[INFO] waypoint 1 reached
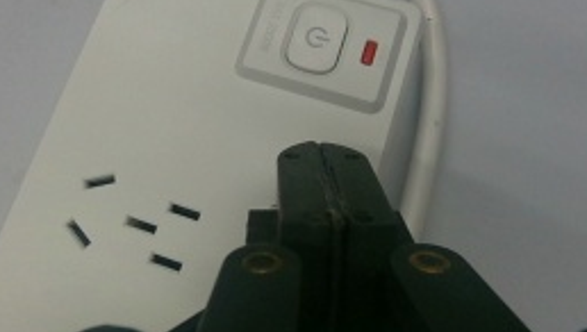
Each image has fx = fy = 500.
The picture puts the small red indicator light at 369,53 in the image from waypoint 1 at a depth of 4.9 inches.
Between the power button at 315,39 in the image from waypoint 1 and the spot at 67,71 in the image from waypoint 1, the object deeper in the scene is the spot at 67,71 in the image from waypoint 1.
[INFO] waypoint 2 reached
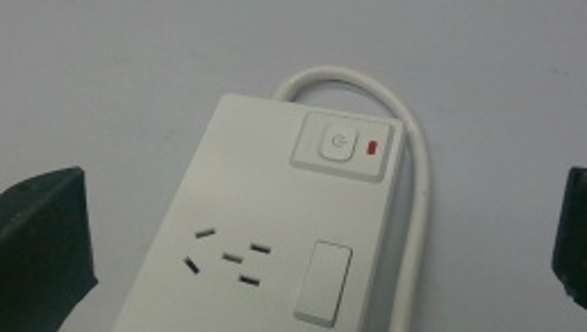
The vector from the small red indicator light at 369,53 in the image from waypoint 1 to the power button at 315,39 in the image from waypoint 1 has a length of 0.6 inches.
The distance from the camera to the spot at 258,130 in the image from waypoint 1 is 4.8 inches.
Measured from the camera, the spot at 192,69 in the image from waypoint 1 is 5.0 inches away.
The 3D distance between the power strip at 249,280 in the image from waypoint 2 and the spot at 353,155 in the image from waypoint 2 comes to 2.5 inches.
